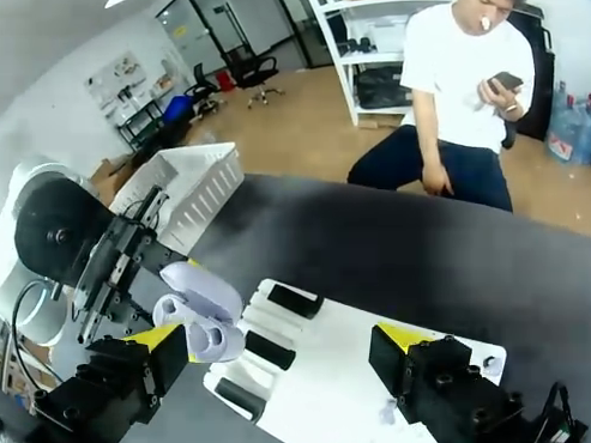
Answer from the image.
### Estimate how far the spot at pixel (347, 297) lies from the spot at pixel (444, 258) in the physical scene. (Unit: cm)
12.4 cm

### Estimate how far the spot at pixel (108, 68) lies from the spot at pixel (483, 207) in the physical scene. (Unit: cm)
501.2 cm

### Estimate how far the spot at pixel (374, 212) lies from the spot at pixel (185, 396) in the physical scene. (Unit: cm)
35.2 cm

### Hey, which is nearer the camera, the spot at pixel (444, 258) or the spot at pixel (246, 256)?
the spot at pixel (444, 258)

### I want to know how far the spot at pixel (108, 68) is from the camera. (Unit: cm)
284.0 cm

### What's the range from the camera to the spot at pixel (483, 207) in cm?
27.3 cm

